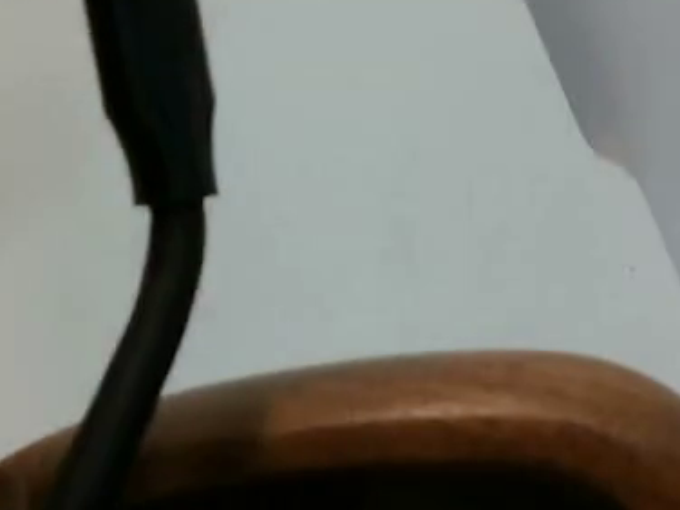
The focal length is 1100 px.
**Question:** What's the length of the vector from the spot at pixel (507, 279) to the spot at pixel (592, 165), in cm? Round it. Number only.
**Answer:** 10

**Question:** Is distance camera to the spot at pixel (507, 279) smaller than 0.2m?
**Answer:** nope

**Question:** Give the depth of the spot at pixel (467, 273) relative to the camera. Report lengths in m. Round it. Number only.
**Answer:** 0.52

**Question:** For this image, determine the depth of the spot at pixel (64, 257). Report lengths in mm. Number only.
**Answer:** 372

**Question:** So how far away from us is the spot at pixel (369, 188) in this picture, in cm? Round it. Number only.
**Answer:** 48

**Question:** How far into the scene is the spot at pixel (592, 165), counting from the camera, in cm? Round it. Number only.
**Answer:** 60

